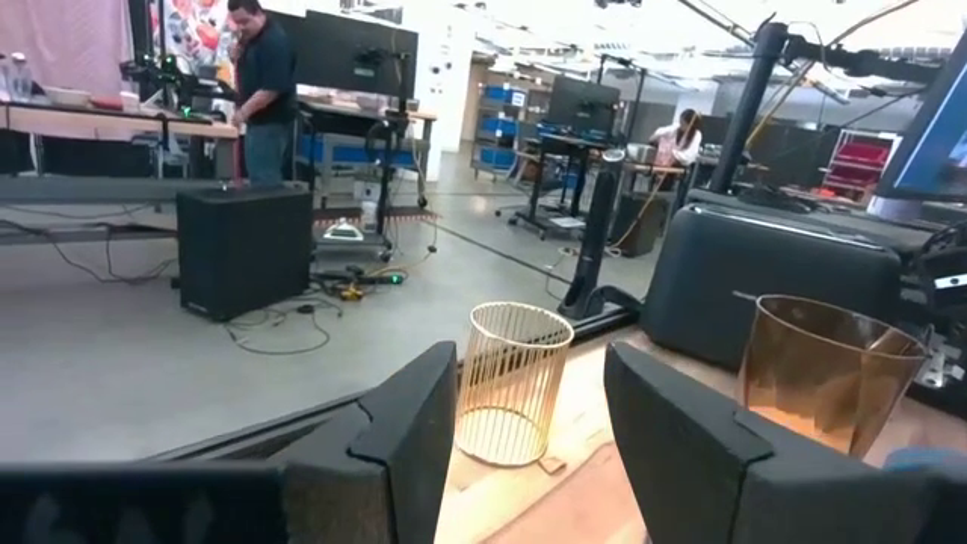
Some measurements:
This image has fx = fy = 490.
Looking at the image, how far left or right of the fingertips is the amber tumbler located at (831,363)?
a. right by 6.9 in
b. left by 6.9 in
a
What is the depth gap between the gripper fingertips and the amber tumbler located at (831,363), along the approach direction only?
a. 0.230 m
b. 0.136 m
b
